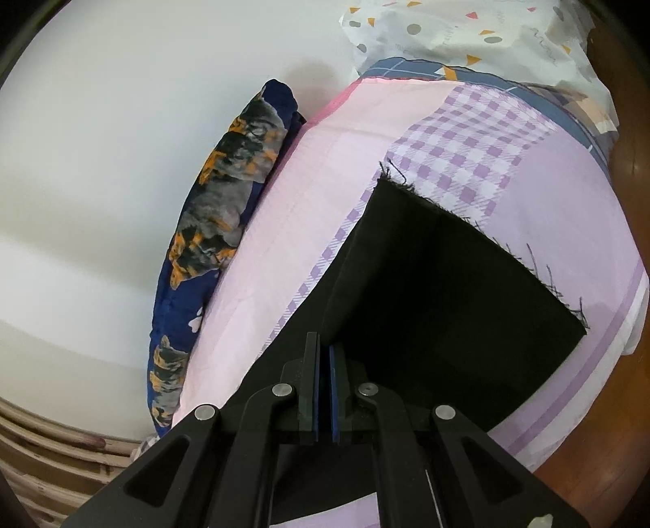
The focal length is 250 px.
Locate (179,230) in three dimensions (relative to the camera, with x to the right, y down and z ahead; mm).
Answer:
(-282, -90, 430)

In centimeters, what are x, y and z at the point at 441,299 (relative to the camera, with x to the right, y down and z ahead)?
(8.5, 1.7, 16.7)

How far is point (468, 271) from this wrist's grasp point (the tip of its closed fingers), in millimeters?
112

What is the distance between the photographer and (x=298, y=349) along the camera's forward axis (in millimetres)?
263

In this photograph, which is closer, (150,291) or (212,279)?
(212,279)

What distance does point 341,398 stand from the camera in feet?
0.25

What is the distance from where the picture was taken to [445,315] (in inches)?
6.33

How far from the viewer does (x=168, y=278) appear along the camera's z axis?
1.528 ft

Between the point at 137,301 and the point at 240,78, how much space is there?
2.066 feet

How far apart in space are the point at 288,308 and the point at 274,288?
0.05 m

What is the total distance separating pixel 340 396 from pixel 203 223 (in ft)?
1.45

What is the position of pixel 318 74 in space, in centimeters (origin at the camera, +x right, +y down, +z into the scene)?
(-1.1, -48.8, 46.3)

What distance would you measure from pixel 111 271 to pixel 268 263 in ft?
1.59

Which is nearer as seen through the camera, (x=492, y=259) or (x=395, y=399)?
(x=395, y=399)

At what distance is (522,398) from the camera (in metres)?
0.10

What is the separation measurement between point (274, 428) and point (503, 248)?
17.1 cm

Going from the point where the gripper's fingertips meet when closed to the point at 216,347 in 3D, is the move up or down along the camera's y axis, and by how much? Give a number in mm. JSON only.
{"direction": "down", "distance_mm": 103}

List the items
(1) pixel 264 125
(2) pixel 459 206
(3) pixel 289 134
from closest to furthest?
1. (2) pixel 459 206
2. (1) pixel 264 125
3. (3) pixel 289 134

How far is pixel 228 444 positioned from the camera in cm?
6.4

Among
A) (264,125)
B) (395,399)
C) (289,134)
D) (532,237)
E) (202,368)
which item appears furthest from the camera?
(202,368)

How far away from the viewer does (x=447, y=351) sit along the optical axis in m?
0.15

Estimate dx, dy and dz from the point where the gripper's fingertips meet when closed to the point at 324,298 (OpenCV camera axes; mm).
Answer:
(0, -13, 132)

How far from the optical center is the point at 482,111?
0.20 m

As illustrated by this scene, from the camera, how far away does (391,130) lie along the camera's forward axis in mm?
259

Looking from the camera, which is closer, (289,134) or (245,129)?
(245,129)

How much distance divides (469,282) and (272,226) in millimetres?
320

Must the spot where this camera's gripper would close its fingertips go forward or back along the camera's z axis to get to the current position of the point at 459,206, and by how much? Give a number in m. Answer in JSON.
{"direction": "forward", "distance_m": 0.044}
